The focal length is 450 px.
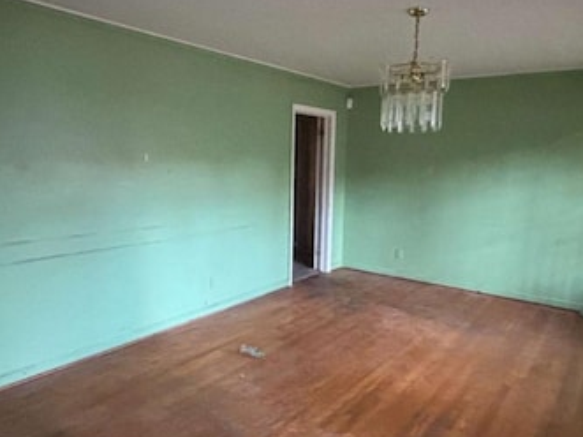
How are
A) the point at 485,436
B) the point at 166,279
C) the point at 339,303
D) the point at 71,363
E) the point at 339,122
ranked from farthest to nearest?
the point at 339,122, the point at 339,303, the point at 166,279, the point at 71,363, the point at 485,436

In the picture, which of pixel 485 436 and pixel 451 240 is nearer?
pixel 485 436

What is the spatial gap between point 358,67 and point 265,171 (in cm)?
138

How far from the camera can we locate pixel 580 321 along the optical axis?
4.10 m

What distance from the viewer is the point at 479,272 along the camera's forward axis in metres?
4.94

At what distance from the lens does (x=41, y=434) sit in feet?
7.78

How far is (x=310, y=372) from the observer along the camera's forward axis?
10.1 feet

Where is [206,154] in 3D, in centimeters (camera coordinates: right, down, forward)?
(-73, -55, 400)

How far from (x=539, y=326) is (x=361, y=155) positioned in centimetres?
284

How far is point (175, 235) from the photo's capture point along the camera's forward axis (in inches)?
151

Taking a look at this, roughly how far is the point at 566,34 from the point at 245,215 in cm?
303

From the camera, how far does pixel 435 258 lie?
524 centimetres

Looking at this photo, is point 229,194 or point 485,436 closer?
point 485,436

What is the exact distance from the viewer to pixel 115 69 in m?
3.26

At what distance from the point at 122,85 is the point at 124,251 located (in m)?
1.21

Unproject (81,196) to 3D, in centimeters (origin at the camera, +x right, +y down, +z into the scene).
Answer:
(-143, -14, 315)

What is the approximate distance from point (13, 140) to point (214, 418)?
2.03 m

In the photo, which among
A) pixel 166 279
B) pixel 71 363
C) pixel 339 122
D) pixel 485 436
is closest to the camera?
pixel 485 436

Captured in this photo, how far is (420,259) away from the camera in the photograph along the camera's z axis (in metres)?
5.37

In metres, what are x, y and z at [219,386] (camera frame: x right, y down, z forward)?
(-0.46, 1.09, 2.88)

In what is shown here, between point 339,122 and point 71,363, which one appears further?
point 339,122

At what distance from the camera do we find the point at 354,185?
580 cm

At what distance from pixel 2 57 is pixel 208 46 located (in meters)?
1.56
